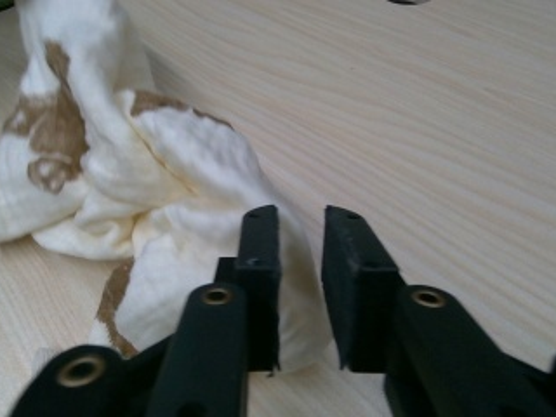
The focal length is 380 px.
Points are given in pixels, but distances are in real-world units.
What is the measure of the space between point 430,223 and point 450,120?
0.082 metres

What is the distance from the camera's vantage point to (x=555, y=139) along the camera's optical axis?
0.225 m

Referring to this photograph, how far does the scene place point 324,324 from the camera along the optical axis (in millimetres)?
117

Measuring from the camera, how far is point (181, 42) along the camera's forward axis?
0.967 ft

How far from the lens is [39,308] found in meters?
0.164

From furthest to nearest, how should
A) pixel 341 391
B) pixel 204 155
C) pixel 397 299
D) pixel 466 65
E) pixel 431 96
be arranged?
pixel 466 65
pixel 431 96
pixel 341 391
pixel 204 155
pixel 397 299

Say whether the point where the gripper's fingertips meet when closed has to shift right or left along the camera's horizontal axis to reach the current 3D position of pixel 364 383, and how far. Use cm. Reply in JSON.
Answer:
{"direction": "right", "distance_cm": 2.9}

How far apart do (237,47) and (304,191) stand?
0.491 feet

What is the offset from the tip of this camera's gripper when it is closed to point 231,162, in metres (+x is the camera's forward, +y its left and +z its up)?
(0.012, 0.019, 0.022)

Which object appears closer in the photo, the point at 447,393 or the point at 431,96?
the point at 447,393

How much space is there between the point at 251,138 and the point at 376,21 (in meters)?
0.164

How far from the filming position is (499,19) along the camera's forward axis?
30.6 centimetres

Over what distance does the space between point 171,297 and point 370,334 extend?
0.054 m

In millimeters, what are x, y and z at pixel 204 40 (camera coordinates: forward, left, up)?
(296, 59, 133)

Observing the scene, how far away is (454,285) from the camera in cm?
17.0

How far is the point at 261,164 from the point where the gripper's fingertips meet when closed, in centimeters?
10.9

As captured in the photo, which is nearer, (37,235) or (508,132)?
(37,235)

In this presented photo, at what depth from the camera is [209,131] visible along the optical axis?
0.444 feet

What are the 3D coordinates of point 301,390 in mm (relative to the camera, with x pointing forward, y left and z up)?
(144, -9, -69)

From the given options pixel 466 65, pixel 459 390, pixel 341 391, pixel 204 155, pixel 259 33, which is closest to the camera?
pixel 459 390

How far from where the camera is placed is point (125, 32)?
0.183 m

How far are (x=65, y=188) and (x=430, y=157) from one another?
190mm

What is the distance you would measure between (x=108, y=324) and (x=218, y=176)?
64 mm

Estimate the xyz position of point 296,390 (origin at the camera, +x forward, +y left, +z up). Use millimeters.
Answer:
(144, -7, -69)

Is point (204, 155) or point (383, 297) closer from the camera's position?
point (383, 297)

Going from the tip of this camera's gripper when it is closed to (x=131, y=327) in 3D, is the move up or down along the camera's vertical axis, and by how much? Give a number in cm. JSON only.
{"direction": "down", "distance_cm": 2.8}

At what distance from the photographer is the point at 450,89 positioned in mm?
254
